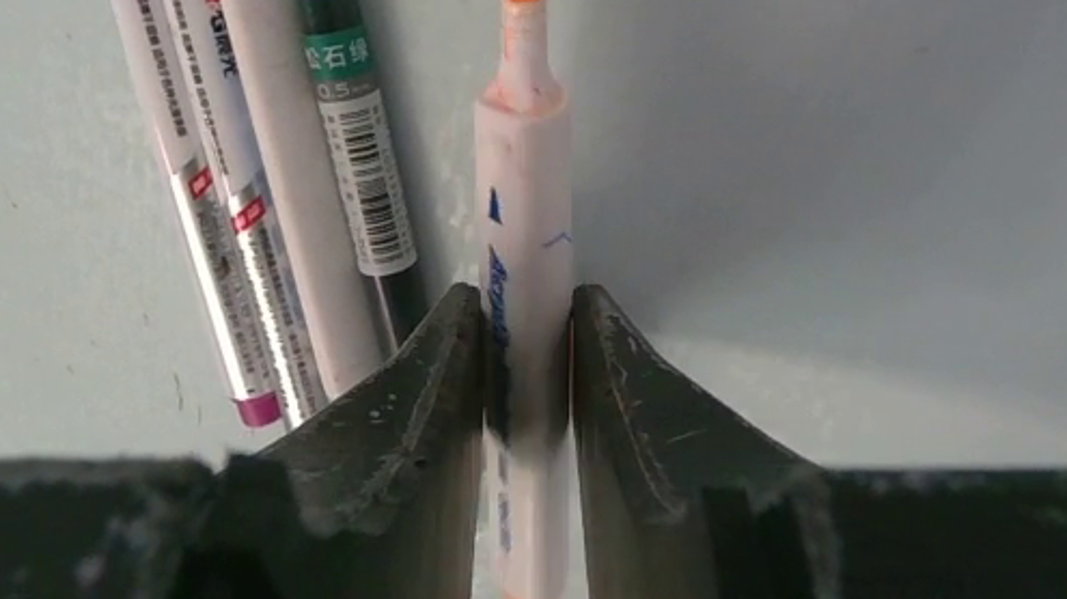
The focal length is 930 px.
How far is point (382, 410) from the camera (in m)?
0.092
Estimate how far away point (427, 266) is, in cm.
15.6
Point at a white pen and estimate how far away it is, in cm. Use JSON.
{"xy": [524, 115], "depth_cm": 11.5}
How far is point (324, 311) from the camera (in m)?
0.156
